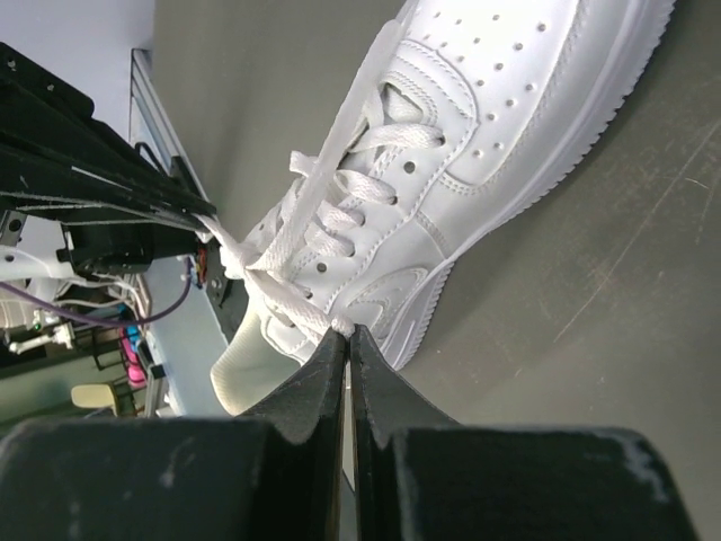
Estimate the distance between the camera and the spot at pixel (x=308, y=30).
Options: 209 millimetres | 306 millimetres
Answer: 306 millimetres
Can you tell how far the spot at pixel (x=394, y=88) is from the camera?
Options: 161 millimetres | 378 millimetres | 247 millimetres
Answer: 161 millimetres
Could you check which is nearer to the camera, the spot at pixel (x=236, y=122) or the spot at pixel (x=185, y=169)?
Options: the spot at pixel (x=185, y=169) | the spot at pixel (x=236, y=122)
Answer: the spot at pixel (x=236, y=122)
